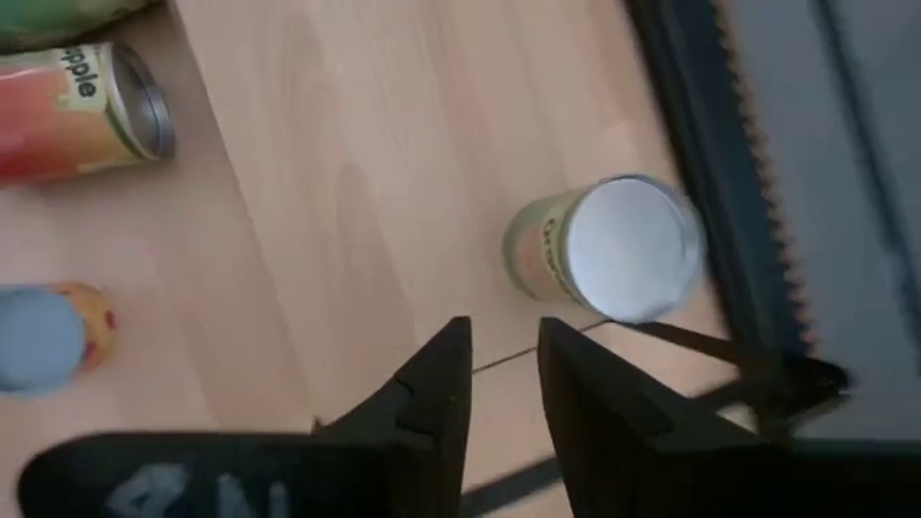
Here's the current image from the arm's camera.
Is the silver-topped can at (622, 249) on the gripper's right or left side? right
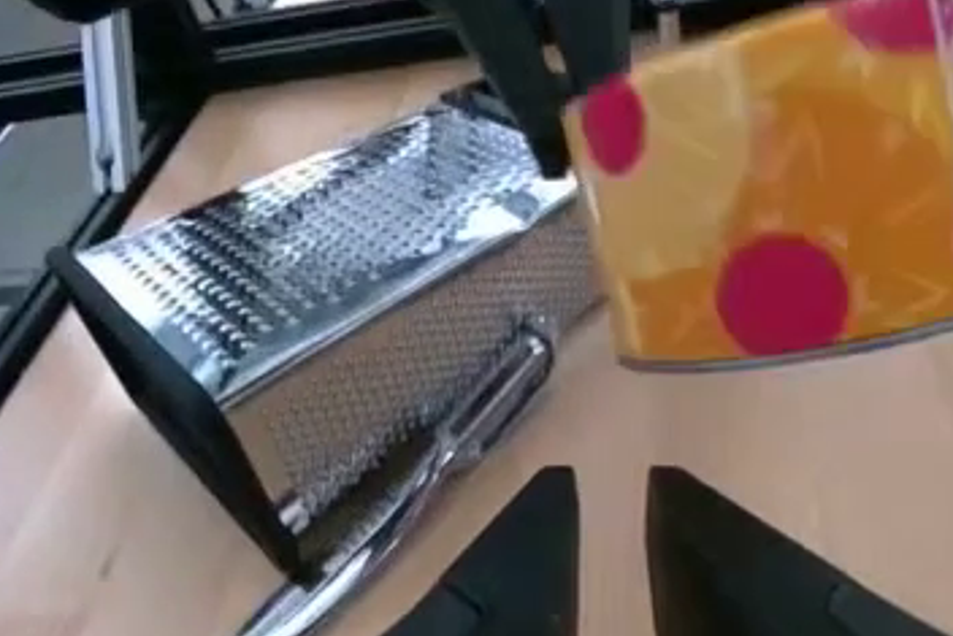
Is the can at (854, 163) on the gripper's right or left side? right
